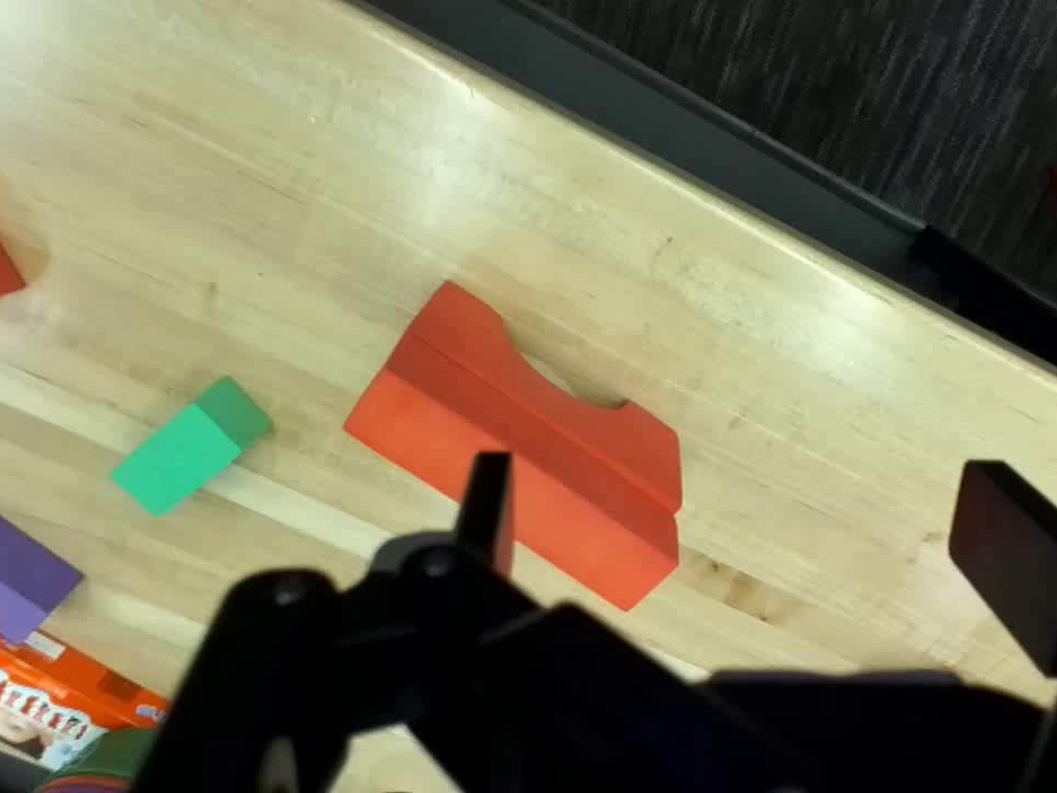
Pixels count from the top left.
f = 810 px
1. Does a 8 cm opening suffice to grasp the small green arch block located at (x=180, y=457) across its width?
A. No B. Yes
B
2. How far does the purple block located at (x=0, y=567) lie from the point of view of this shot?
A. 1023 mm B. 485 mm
B
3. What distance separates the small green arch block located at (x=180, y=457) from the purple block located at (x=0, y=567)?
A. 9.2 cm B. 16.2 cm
B
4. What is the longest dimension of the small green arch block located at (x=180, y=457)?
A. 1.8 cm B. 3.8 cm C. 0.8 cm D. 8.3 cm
D
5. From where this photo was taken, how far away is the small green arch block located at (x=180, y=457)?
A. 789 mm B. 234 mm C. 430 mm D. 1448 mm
C
